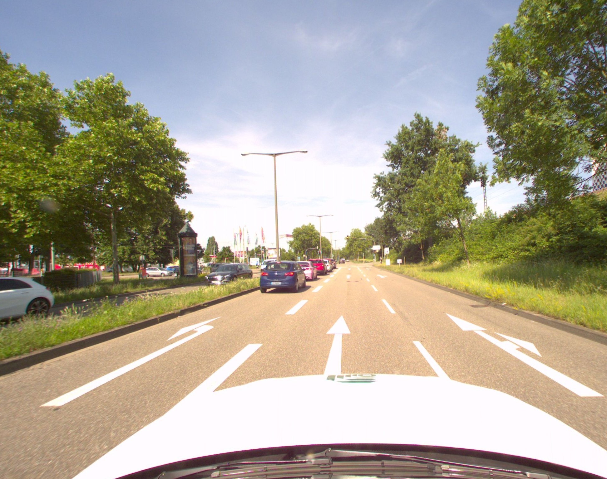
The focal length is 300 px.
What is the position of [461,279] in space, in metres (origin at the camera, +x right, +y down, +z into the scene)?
(7.36, 1.80, 13.01)

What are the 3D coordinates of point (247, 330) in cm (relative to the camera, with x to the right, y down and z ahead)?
(-116, 196, 672)

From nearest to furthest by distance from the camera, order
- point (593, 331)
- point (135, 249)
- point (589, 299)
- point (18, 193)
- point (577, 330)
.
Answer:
point (593, 331), point (577, 330), point (589, 299), point (18, 193), point (135, 249)

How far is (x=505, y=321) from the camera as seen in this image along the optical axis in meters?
6.31

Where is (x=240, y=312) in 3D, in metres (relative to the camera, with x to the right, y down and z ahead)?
(-1.75, 2.11, 9.06)

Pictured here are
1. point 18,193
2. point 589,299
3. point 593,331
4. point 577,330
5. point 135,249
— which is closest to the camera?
point 593,331

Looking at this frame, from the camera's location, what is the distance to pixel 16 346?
5.20 m

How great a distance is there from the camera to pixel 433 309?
819 cm

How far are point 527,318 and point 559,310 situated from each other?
0.78 m

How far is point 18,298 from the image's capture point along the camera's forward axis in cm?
1055

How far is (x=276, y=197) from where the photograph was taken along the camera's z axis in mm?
24840

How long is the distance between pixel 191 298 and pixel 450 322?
25.7ft

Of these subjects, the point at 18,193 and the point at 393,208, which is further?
the point at 393,208

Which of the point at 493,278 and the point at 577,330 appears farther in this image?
the point at 493,278

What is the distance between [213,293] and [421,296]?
799 centimetres

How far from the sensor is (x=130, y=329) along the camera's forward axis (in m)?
6.98

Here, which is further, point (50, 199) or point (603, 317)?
point (50, 199)

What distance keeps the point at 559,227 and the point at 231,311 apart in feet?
61.6

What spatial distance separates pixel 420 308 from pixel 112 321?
7.67 metres

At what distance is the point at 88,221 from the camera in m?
25.0

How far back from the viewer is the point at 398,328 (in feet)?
20.2

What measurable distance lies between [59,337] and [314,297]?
26.0ft

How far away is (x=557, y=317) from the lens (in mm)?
5686
